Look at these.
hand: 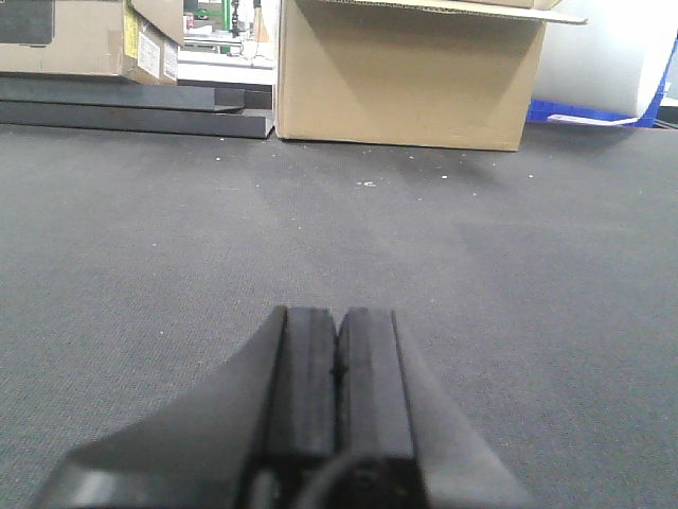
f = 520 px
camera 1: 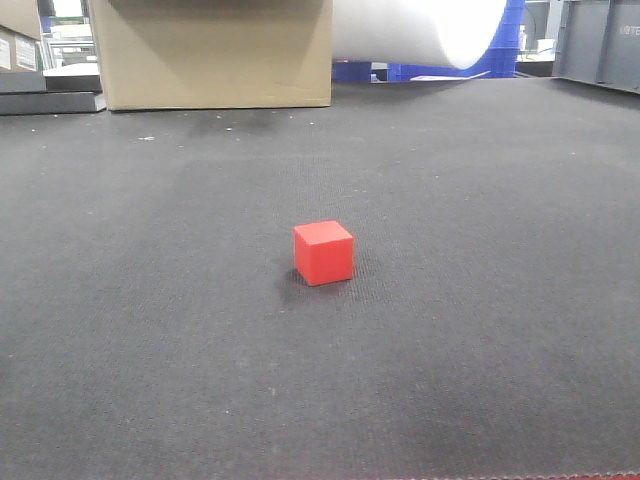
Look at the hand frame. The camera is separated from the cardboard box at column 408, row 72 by 89.3 cm.
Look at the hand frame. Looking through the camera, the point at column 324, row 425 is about 8.2 cm away.
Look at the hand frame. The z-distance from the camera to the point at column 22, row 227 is 50.5 cm.
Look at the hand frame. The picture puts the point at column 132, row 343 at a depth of 34.2 cm.
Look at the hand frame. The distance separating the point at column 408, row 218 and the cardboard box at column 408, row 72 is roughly 38.8 cm.
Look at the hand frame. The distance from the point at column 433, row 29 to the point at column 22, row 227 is 67.9 cm.
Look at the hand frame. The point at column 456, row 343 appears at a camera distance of 37.5 cm.
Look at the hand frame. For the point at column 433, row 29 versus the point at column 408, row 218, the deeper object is the point at column 433, row 29.
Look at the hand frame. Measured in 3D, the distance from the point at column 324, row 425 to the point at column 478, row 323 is 34.2 cm.
